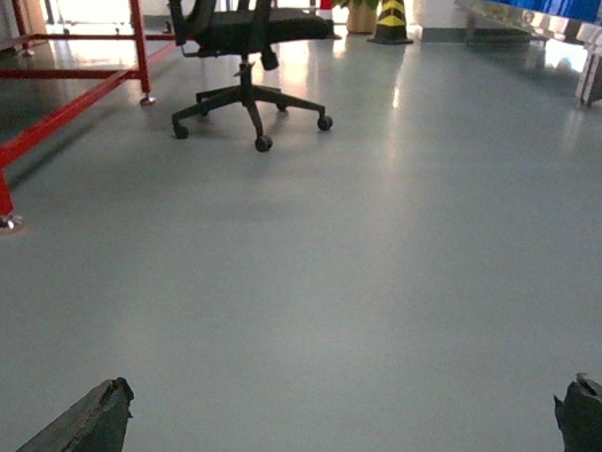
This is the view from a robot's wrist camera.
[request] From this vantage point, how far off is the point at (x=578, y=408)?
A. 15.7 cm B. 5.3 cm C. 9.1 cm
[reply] C. 9.1 cm
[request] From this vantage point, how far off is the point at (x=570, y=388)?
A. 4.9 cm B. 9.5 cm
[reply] B. 9.5 cm
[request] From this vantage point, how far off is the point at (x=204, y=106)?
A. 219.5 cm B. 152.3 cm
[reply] A. 219.5 cm
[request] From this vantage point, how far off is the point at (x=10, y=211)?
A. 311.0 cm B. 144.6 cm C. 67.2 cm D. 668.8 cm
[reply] B. 144.6 cm
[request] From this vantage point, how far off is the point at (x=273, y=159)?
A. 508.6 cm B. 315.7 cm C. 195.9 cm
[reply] C. 195.9 cm
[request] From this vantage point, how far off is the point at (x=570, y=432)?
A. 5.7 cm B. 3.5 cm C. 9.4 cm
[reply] C. 9.4 cm
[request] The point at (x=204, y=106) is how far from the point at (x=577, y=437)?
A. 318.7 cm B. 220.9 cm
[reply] B. 220.9 cm
